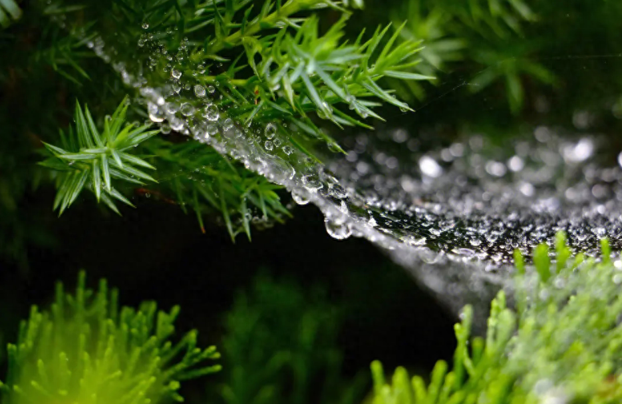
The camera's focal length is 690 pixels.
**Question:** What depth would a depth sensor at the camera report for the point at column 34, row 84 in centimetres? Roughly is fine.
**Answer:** ~9 centimeters

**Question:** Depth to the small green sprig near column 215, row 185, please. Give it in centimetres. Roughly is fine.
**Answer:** ~9 centimeters

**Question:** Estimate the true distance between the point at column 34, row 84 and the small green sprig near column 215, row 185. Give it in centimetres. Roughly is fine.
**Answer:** ~3 centimeters

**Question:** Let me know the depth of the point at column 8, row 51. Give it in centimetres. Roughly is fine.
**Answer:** ~9 centimeters

